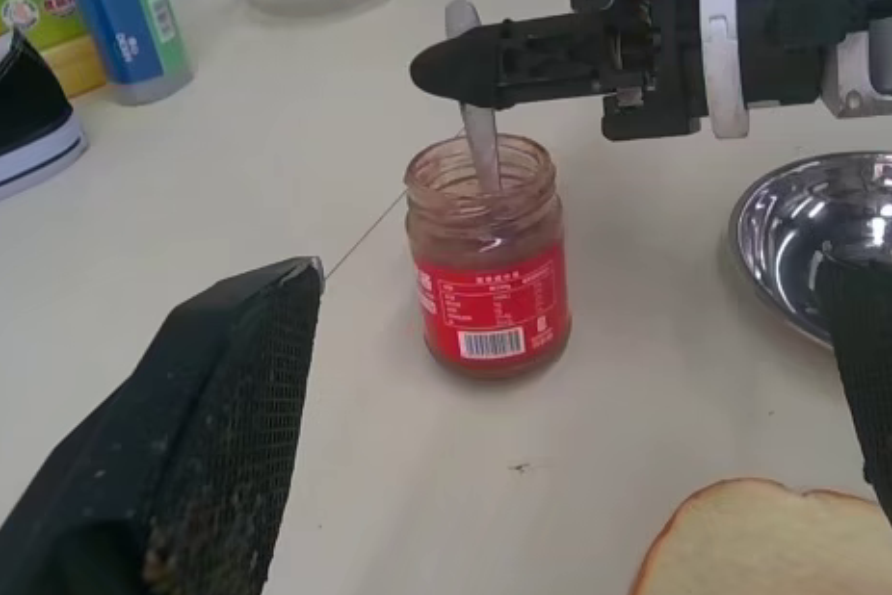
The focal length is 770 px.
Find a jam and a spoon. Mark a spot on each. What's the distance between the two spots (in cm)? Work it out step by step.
Jam: pixel (486, 255), depth ≈ 24.9 cm
Spoon: pixel (478, 141), depth ≈ 26.3 cm
Gap across the image ≈ 3.8 cm
Depth gap = 26.3 - 24.9 = 1.4 cm
Straight-line distance = sqrt(gap across the image^2 + depth gap^2) = sqrt(3.8^2 + 1.4^2) = 4.0 cm
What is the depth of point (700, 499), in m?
0.23
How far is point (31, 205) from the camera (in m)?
0.43
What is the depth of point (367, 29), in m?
0.62
